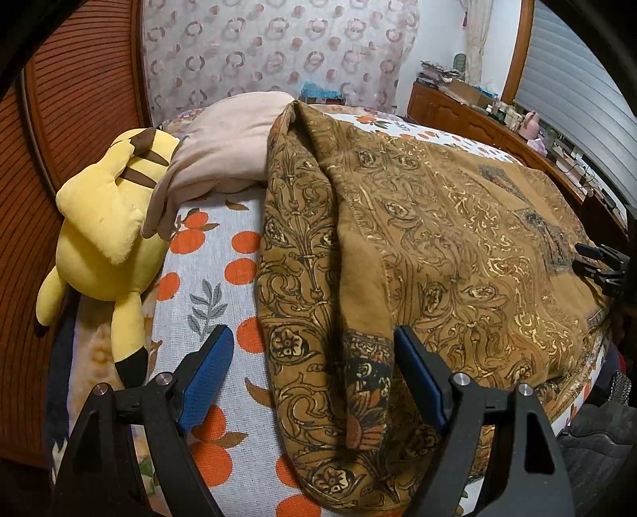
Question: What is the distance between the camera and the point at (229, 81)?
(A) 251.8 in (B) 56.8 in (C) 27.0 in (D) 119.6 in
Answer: (B) 56.8 in

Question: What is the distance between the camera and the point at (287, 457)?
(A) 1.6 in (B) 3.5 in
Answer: (B) 3.5 in

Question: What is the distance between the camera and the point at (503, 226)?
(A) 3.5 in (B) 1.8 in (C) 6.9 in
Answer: (C) 6.9 in

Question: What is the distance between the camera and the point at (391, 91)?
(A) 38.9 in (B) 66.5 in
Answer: (B) 66.5 in

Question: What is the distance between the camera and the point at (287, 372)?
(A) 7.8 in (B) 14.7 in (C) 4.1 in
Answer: (C) 4.1 in

